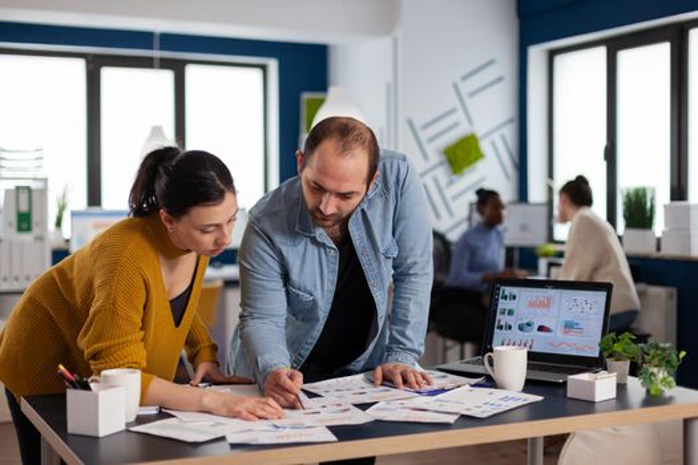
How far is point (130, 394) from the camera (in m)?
1.93
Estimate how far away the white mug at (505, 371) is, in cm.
228.1
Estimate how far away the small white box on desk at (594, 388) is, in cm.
220.9
